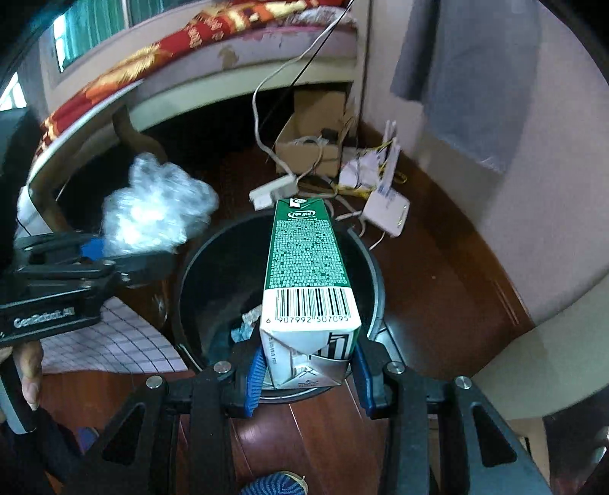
the cardboard box at pixel (309,320)_width: 4 cm
proximity winner the black trash bin vs the cardboard box at pixel (309,320): The cardboard box
